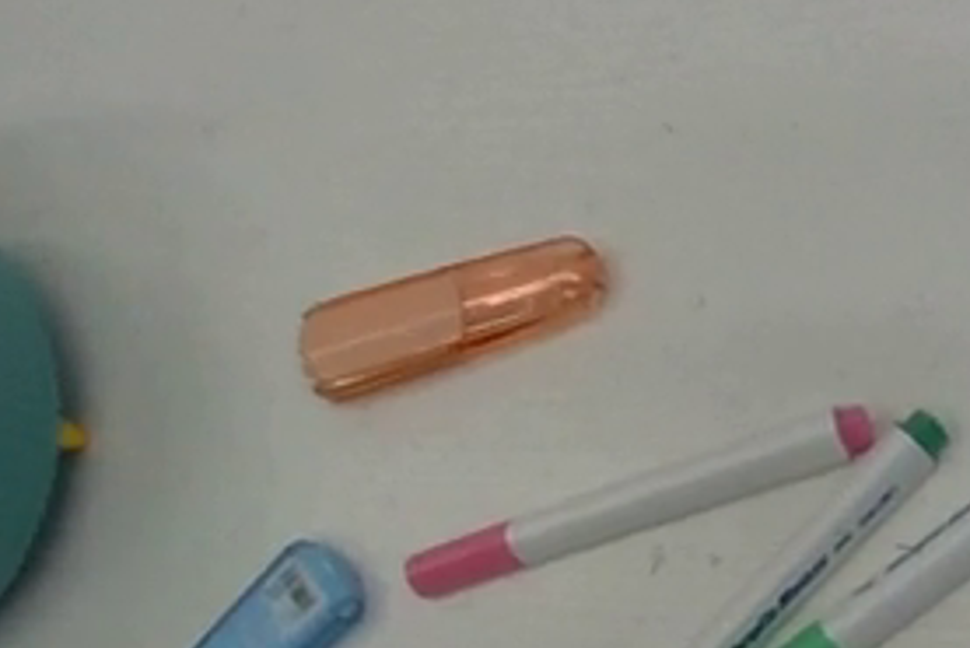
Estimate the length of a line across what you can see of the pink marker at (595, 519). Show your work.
Physical size ≈ 12.3 cm
Edges: (410, 585), (872, 423)
Apparent size = √((872 - 410)² + (585 - 423)²) = 490 px
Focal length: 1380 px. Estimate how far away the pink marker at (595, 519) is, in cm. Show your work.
Depth = focal length · physical size / apparent size = 1380 · 12.3 / 490 = 34.6 cm
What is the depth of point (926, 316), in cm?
32.5
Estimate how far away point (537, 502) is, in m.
0.35
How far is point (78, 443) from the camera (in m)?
0.40
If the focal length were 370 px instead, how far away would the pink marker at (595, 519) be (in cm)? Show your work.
Depth = focal length · physical size / apparent size = 370 · 12.3 / 490 = 9.3 cm
